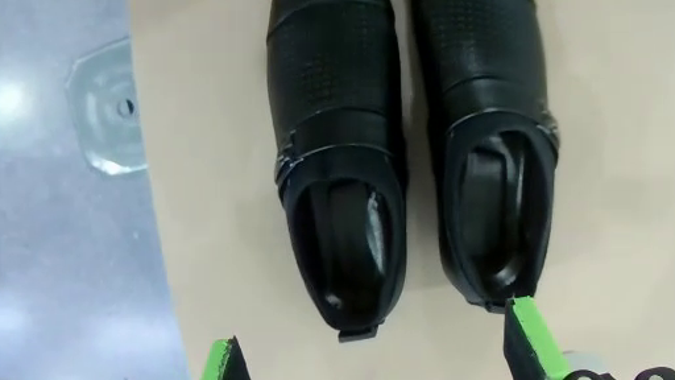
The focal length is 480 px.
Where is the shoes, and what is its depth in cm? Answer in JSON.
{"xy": [340, 107], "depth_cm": 26.2}
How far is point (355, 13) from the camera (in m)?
0.27
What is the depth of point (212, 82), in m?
0.35
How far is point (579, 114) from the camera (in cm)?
31.2
